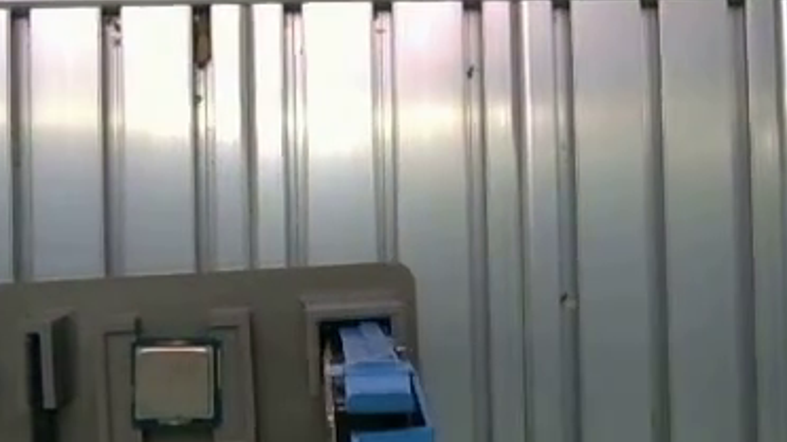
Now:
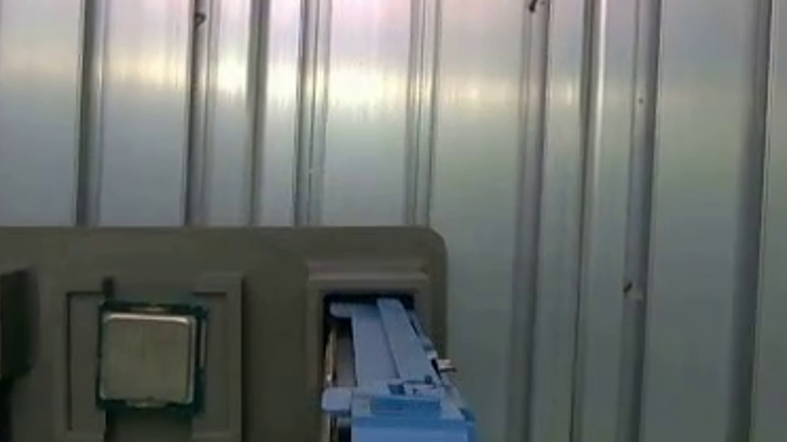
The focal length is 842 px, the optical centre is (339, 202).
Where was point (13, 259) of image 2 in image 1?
[56, 307]
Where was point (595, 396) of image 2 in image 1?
[543, 388]
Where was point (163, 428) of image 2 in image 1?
[190, 440]
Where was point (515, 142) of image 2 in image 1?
[463, 185]
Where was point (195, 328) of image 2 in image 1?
[213, 356]
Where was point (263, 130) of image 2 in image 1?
[256, 188]
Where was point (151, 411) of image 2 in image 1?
[179, 427]
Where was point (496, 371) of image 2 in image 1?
[461, 373]
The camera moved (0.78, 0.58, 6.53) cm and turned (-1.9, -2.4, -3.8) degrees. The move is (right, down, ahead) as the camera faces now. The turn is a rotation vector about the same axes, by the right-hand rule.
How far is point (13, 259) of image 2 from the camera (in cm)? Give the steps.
In image 1: (56, 307)
Lens distortion: small
Without the rotation = (56, 307) rotated by (1.9, 2.4, 3.8) degrees = (90, 260)
Shift in x = 90 - 13 = 77 px
Pixels from centre = 90 - 339 = -249 px
Depth = (focal length * move right - pixels from centre * move ahead) / shift = (842 * 0.78 - (-249) * 6.53) / 77 = (656.76 - (-1625.97)) / 77 = 2282.73 / 77 = 29.6 cm
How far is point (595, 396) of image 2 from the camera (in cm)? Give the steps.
In image 1: (543, 388)
Lens distortion: small
Without the rotation = (543, 388) rotated by (1.9, 2.4, 3.8) degrees = (567, 375)
Shift in x = 567 - 595 = -28 px
Pixels from centre = 567 - 339 = 228 px
Depth = (focal length * move right - pixels from centre * move ahead) / shift = (842 * 0.78 - 228 * 6.53) / (-28) = (656.76 - 1488.84) / (-28) = -832.08 / (-28) = 29.7 cm
